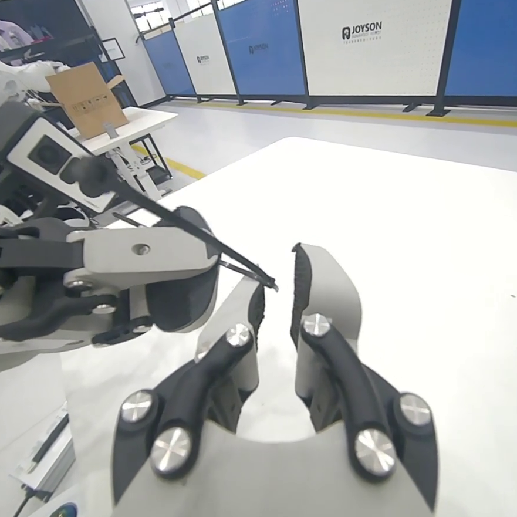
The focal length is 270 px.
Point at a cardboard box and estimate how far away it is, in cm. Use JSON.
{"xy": [86, 101], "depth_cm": 123.1}
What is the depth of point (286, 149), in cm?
59.0
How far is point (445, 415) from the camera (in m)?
0.186
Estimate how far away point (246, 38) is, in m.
2.988
